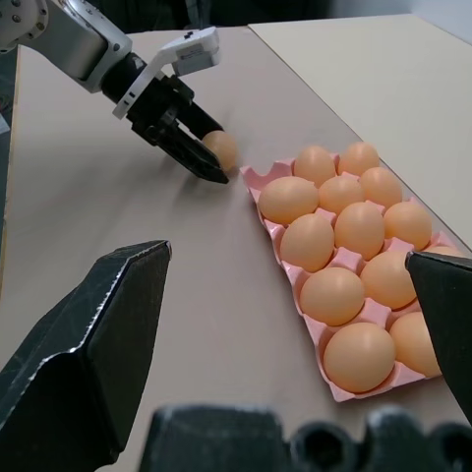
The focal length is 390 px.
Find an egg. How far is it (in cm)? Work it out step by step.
Position in the image: (359, 354)
Endpoints: (339, 387), (379, 327)
Size in pixels = √((379 − 339)² + (387 − 327)²) = 72 px
Actual size ≈ 4.4 cm
Distance = focal length × actual size ÷ size in pixels = 390 × 4.4 ÷ 72 = 23.8 cm
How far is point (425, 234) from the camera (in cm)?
31.2
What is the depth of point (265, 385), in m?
0.251
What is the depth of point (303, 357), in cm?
27.0
